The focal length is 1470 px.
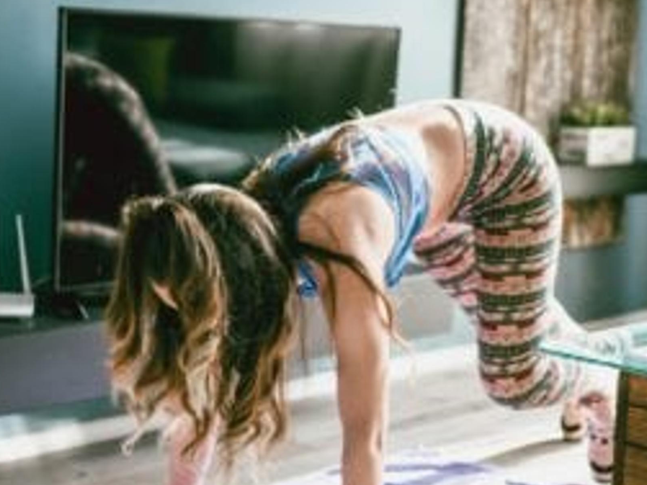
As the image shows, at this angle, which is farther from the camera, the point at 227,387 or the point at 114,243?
the point at 114,243

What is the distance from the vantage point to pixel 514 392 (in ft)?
8.77

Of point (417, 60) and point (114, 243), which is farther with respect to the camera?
point (417, 60)

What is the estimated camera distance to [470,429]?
3.59 meters

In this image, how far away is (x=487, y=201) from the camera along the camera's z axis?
8.44 feet

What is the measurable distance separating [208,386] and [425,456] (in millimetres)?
1305

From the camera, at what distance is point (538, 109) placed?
447cm

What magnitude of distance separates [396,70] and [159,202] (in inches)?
68.7

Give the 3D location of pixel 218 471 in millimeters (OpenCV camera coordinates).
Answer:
(-224, 488, 3139)

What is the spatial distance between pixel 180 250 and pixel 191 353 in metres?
0.15

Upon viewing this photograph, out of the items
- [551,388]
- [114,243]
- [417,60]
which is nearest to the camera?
[551,388]

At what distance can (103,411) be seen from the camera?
3509 mm

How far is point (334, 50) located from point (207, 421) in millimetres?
1638

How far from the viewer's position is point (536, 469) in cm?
326

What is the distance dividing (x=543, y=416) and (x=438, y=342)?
2.19 ft

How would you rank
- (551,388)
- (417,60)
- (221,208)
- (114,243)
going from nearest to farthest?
(221,208) < (551,388) < (114,243) < (417,60)

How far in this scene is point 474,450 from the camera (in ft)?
11.2

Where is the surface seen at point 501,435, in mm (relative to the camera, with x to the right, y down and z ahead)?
(428, 466, 3531)

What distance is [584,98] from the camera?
461 cm

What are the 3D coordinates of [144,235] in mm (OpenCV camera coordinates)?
(-244, -10, 2016)

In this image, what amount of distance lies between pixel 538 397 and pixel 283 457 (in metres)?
0.83

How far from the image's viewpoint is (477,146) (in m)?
2.49

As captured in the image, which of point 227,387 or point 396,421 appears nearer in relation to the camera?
point 227,387
